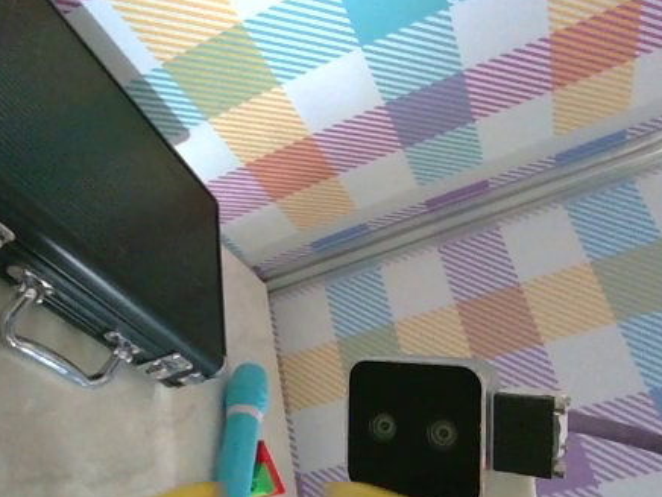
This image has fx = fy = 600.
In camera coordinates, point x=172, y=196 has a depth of 0.513m.
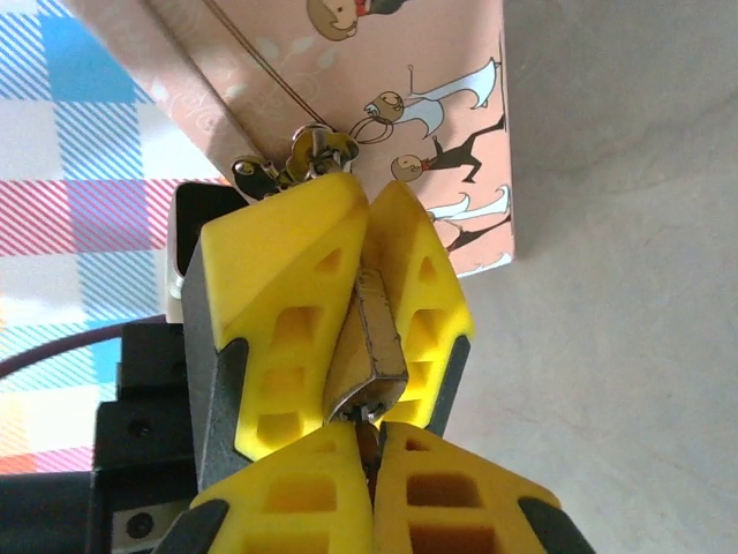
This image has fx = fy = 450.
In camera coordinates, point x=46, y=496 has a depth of 0.159m.
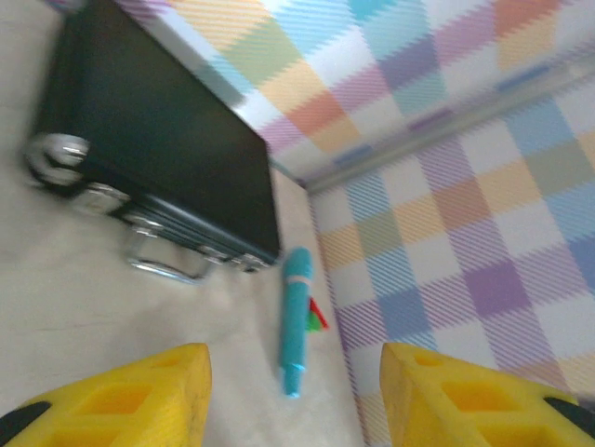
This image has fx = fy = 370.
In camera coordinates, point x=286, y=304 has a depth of 0.555m.
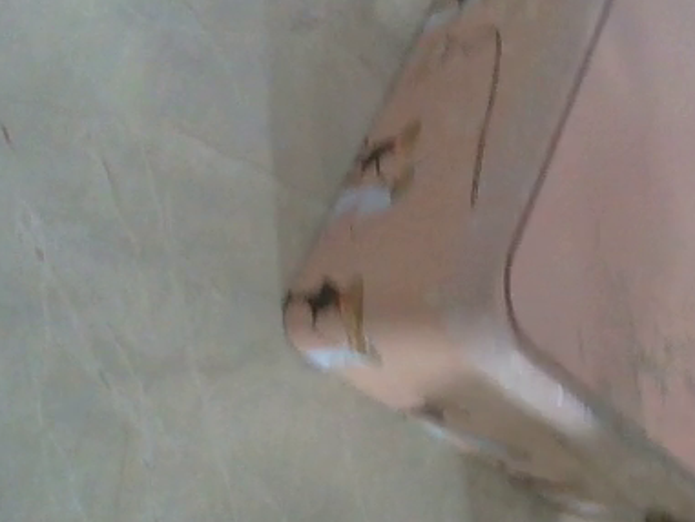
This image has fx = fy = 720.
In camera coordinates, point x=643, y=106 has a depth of 0.160m.
